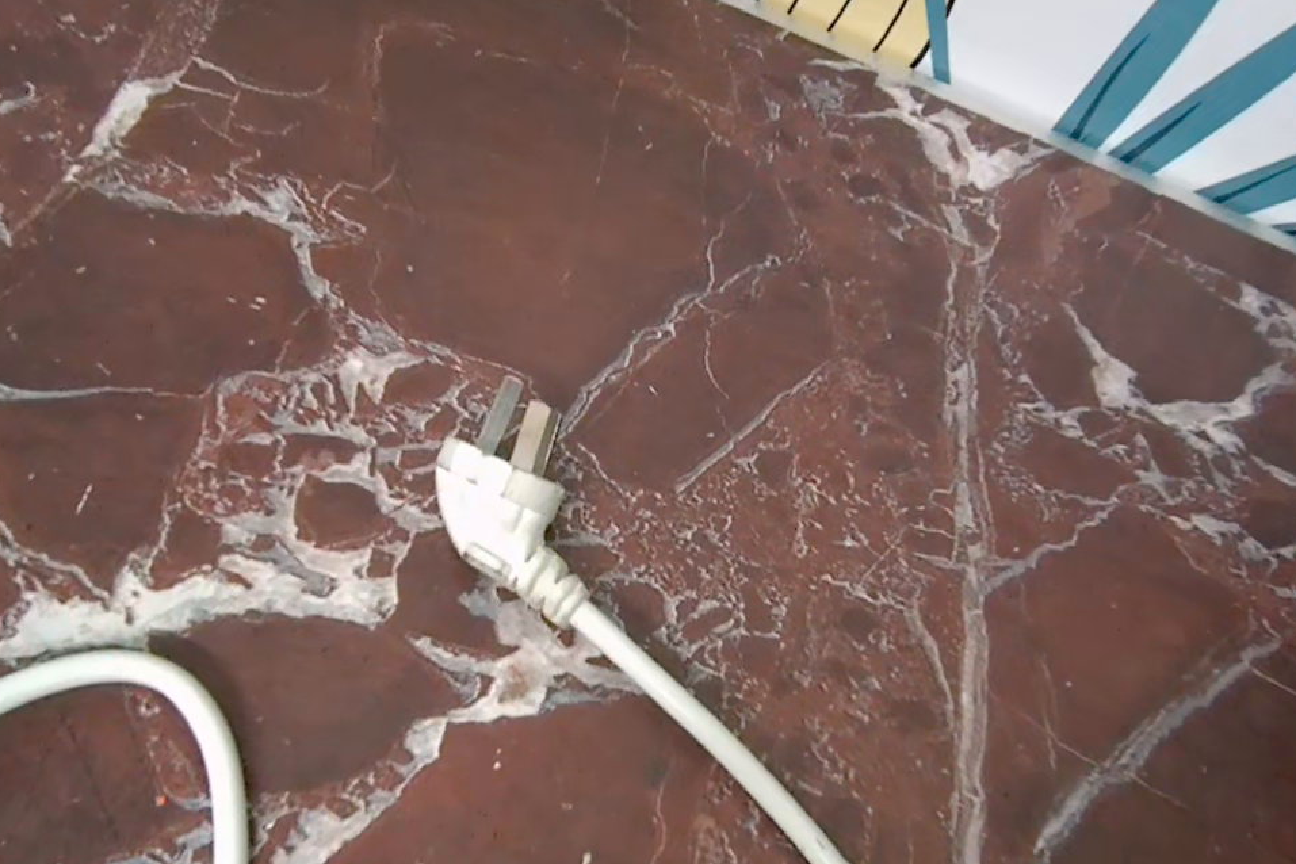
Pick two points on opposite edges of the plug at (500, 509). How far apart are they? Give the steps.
Real size: about 3.1 cm
Opposite edges: (444, 519), (562, 499)
Apparent size = sqrt((562 - 444)^2 + (519 - 499)^2) = 120 px
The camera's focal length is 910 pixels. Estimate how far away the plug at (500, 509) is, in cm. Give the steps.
Distance = focal length * real size / apparent size = 910 * 3.1 / 120 = 23.5 cm
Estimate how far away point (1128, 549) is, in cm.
29.5
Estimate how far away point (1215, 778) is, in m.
0.27
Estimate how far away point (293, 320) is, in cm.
27.7
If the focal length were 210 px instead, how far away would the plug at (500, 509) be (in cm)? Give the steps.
Distance = focal length * real size / apparent size = 210 * 3.1 / 120 = 5.4 cm
